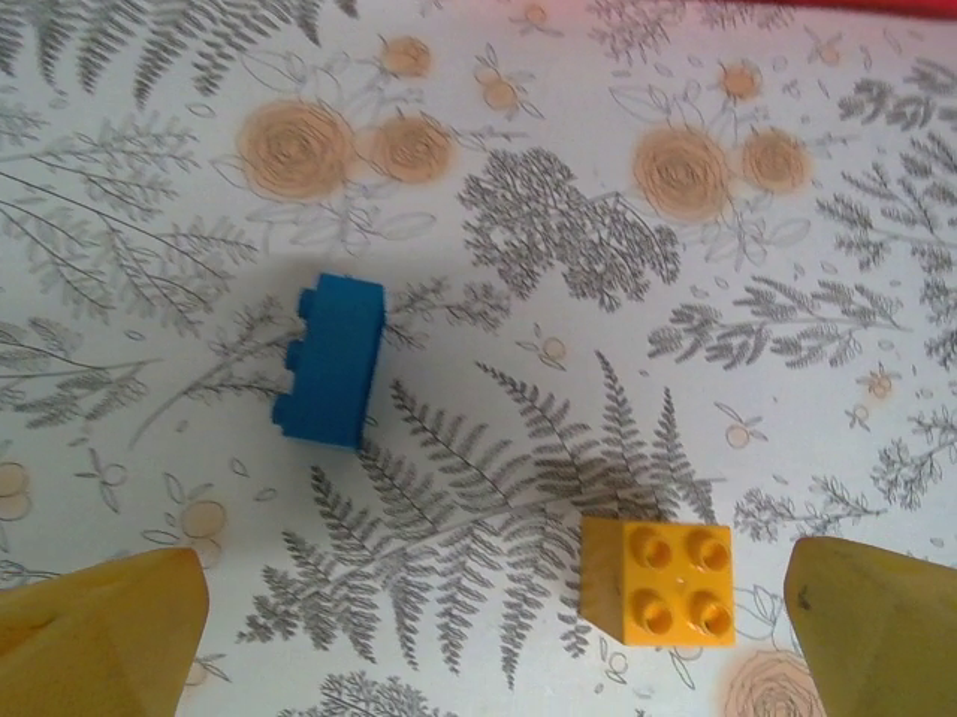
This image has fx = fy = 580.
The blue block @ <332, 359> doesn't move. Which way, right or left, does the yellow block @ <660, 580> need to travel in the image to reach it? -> left
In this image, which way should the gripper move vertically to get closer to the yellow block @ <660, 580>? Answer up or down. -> down
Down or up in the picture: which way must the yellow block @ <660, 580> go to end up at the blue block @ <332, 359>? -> up
